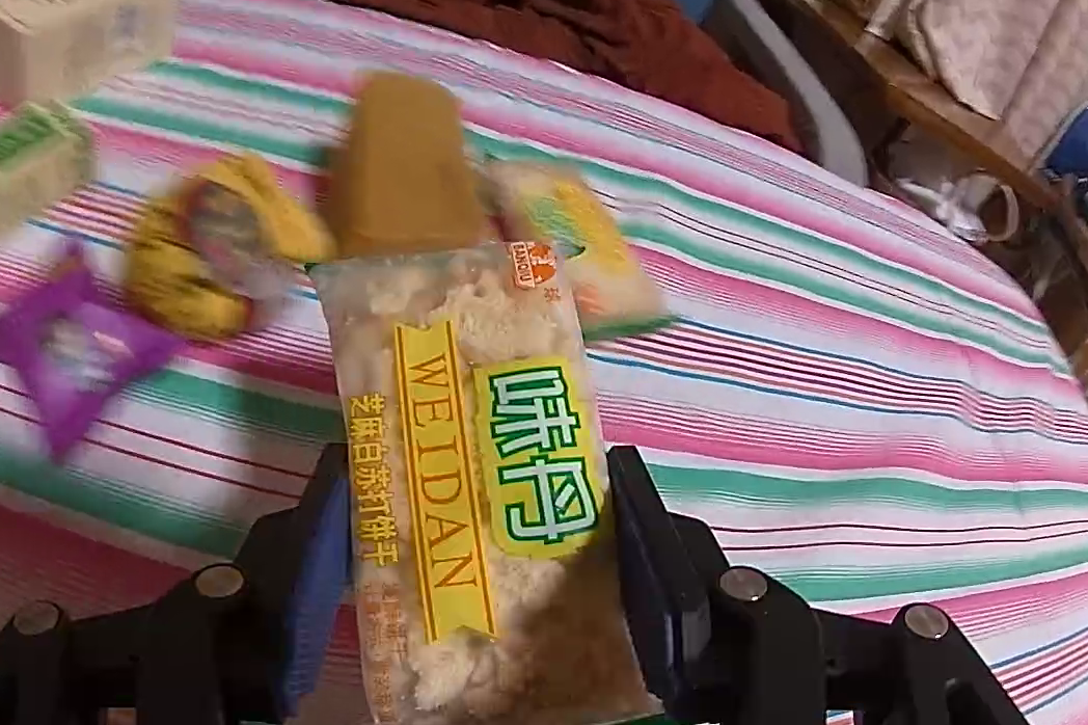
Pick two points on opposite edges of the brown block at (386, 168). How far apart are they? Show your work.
Real span ≈ 5.4 cm
Endpoints: (324, 184), (464, 149)
Apparent span = √((464 - 324)² + (184 - 149)²) = 144 px
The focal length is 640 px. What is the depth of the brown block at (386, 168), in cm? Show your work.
Depth = focal length · real span / apparent span = 640 · 5.4 / 144 = 24.0 cm
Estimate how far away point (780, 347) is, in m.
0.286
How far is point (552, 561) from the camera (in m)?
0.096
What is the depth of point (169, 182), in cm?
24.5
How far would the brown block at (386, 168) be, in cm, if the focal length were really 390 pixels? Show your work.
Depth = focal length · real span / apparent span = 390 · 5.4 / 144 = 14.6 cm
